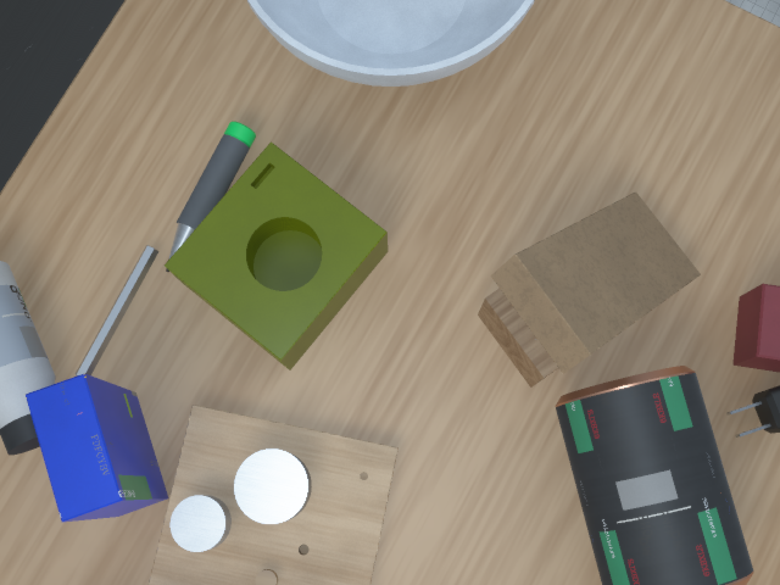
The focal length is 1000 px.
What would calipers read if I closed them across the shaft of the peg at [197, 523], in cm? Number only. 2.9
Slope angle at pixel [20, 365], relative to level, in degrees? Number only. 36
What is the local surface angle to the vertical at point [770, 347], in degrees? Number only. 90
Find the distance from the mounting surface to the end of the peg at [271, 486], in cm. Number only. 2.2
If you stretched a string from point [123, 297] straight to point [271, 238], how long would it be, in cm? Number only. 9.0
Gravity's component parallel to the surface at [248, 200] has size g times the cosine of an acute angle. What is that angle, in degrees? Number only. 90
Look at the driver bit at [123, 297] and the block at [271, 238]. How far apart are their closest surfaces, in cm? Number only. 2.0
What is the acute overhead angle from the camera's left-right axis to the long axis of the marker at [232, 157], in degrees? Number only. 64
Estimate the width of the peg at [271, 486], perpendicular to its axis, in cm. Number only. 3.9
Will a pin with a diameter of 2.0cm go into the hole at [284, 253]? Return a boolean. True
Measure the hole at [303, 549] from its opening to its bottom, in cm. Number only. 0.8
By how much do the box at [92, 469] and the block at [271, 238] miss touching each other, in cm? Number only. 6.4
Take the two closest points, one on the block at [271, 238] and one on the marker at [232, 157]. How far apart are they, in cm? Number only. 0.6
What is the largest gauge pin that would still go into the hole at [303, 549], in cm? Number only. 0.6
